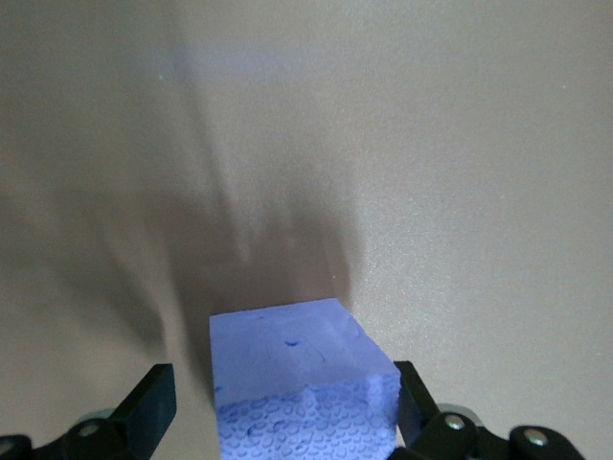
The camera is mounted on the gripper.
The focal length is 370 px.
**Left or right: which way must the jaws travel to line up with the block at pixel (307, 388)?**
Right.

